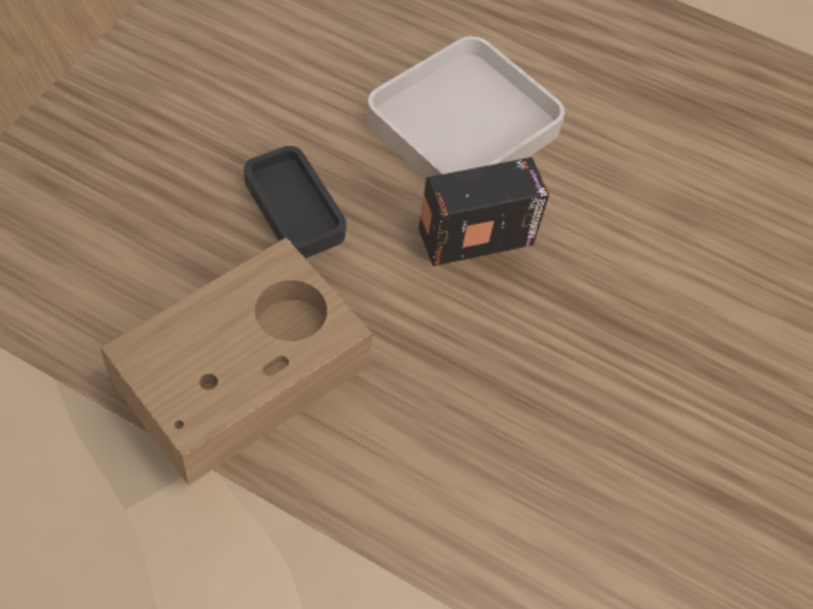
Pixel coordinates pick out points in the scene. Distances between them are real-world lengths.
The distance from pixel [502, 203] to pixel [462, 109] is 116 mm.
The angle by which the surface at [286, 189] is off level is 0 degrees.
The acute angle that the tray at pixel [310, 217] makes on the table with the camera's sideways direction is 61 degrees.
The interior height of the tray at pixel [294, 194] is 8 mm.
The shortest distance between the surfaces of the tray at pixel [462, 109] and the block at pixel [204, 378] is 106 mm.
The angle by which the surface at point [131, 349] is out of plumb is 90 degrees.
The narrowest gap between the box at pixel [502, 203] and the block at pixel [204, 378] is 68 mm.
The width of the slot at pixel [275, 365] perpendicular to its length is 7 mm.
